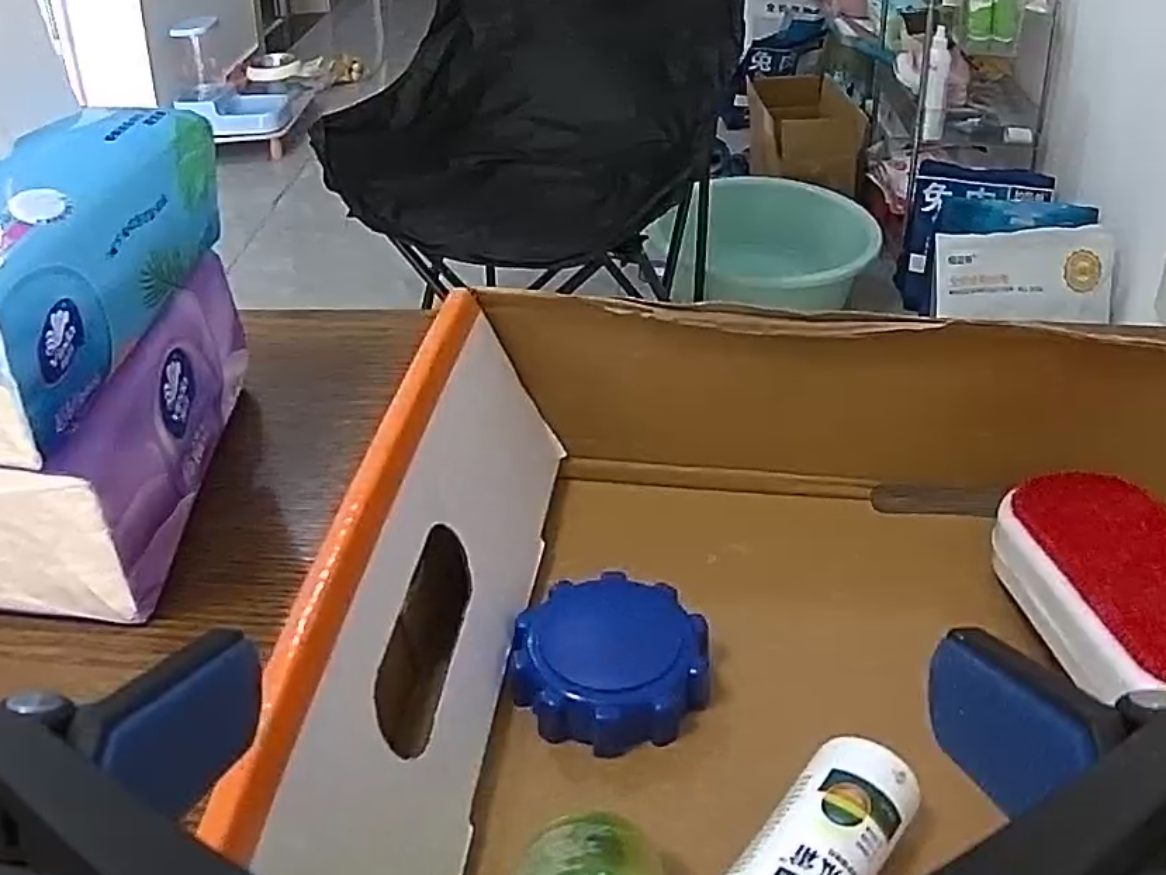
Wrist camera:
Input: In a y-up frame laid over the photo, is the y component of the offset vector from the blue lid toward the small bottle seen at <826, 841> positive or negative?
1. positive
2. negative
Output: 2.
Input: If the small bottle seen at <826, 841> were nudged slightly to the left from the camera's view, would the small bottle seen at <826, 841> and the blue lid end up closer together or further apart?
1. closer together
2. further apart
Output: 1.
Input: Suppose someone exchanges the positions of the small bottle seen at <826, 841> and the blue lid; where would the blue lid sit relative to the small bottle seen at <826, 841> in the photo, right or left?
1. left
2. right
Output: 2.
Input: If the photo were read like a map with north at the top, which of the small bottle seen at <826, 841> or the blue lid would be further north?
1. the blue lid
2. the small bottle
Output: 1.
